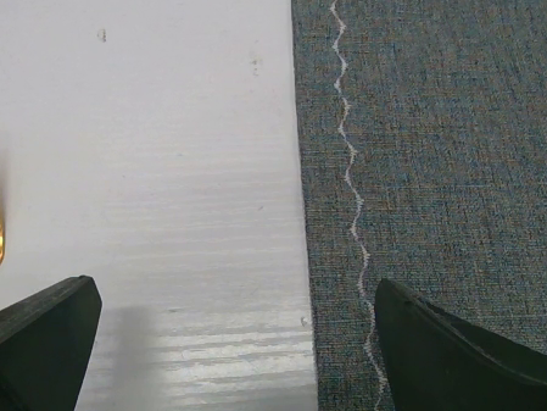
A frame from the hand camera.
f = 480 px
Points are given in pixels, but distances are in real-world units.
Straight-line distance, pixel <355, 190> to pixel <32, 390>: 0.142 metres.
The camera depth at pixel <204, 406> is 0.169 metres.
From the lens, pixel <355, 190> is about 0.202 metres away.
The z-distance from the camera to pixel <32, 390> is 0.103 metres.
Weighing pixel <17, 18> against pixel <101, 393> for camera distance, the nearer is pixel <101, 393>.
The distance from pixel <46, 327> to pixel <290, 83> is 0.155 metres.
